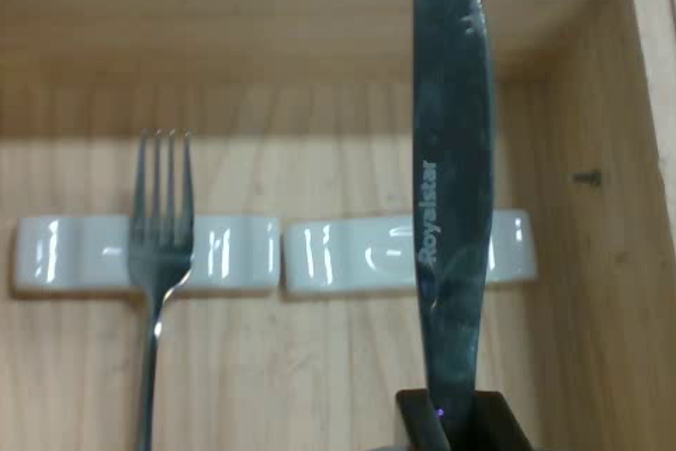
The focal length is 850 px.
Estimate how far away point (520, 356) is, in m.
0.38
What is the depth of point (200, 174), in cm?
39.5
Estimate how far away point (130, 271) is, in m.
0.37
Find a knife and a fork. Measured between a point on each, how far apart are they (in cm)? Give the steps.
Knife: pixel (451, 68), depth: about 17.0 cm
Fork: pixel (160, 235), depth: about 36.9 cm
Gap across the image: about 9.6 cm
Depth gap = 36.9 - 17.0 = 19.9 cm
Total distance = sqrt(gap across the image^2 + depth gap^2) = sqrt(9.6^2 + 19.9^2) = 22.1 cm
